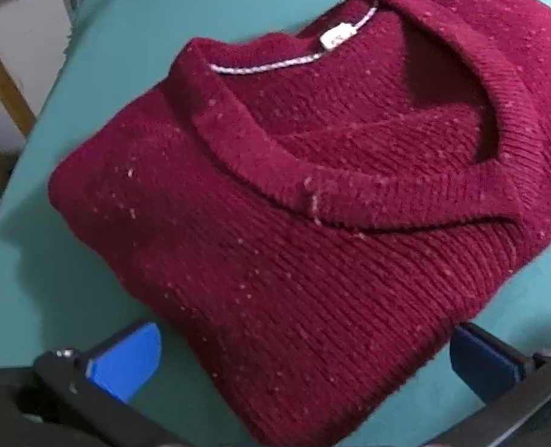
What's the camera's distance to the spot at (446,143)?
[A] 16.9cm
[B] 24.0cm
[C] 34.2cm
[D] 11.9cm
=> A
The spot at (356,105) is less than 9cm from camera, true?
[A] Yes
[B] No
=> B
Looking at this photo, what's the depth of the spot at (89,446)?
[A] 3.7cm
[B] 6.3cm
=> B
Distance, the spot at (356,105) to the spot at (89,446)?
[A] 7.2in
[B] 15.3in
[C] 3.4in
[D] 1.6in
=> A
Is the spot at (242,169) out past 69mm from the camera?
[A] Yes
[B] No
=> A
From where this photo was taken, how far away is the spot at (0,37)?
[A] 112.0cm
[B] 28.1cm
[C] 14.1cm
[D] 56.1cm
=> D
